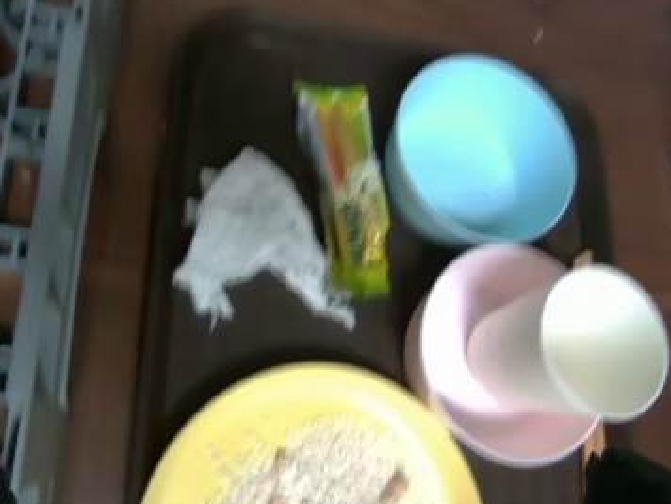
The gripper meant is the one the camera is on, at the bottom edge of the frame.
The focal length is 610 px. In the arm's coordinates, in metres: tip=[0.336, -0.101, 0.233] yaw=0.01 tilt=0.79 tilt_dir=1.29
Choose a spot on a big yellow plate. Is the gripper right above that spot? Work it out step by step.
Big yellow plate: at (296, 393)
Spot straight below the gripper: (160, 462)
Gap right in the image ~ 0.071 m
Gap up in the image ~ 0.036 m
Image right, in the arm's axes = (cos(yaw), sin(yaw)) = (cos(0.01), sin(0.01)) = (1.000, 0.010)
Image up, in the arm's axes = (-sin(yaw), cos(yaw)) = (-0.010, 1.000)
Move = gap right * image right + gap up * image up = 0.071 * (1.000, 0.010) + 0.036 * (-0.010, 1.000) = (0.071, 0.037) m
Goal = tip + move = (0.336, -0.101) + (0.071, 0.037) = (0.407, -0.064) m
Length of the move = sqrt(0.071**2 + 0.037**2) = 0.080 m
Lined up (within 0.02 m)? 0.080 >= 0.02, so no
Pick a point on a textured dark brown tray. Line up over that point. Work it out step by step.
Textured dark brown tray: at (251, 51)
Spot straight below the gripper: (160, 462)
Gap right in the image ~ 0.039 m
Gap up in the image ~ 0.248 m
Image right, in the arm's axes = (cos(yaw), sin(yaw)) = (cos(0.01), sin(0.01)) = (1.000, 0.010)
Image up, in the arm's axes = (-sin(yaw), cos(yaw)) = (-0.010, 1.000)
Move = gap right * image right + gap up * image up = 0.039 * (1.000, 0.010) + 0.248 * (-0.010, 1.000) = (0.037, 0.248) m
Goal = tip + move = (0.336, -0.101) + (0.037, 0.248) = (0.373, 0.147) m
Length of the move = sqrt(0.037**2 + 0.248**2) = 0.251 m
Lined up before moving (within 0.02 m)? 0.251 >= 0.02, so no
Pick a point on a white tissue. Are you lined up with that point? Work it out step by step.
White tissue: at (255, 236)
Spot straight below the gripper: (160, 462)
Gap right in the image ~ 0.041 m
Gap up in the image ~ 0.118 m
Image right, in the arm's axes = (cos(yaw), sin(yaw)) = (cos(0.01), sin(0.01)) = (1.000, 0.010)
Image up, in the arm's axes = (-sin(yaw), cos(yaw)) = (-0.010, 1.000)
Move = gap right * image right + gap up * image up = 0.041 * (1.000, 0.010) + 0.118 * (-0.010, 1.000) = (0.040, 0.118) m
Goal = tip + move = (0.336, -0.101) + (0.040, 0.118) = (0.376, 0.017) m
Length of the move = sqrt(0.040**2 + 0.118**2) = 0.125 m
Lined up (within 0.02 m)? 0.125 >= 0.02, so no
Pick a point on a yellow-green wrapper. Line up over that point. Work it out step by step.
Yellow-green wrapper: at (334, 106)
Spot straight below the gripper: (160, 462)
Gap right in the image ~ 0.091 m
Gap up in the image ~ 0.212 m
Image right, in the arm's axes = (cos(yaw), sin(yaw)) = (cos(0.01), sin(0.01)) = (1.000, 0.010)
Image up, in the arm's axes = (-sin(yaw), cos(yaw)) = (-0.010, 1.000)
Move = gap right * image right + gap up * image up = 0.091 * (1.000, 0.010) + 0.212 * (-0.010, 1.000) = (0.089, 0.213) m
Goal = tip + move = (0.336, -0.101) + (0.089, 0.213) = (0.425, 0.112) m
Length of the move = sqrt(0.089**2 + 0.213**2) = 0.231 m
Lined up before moving (within 0.02 m)? 0.231 >= 0.02, so no
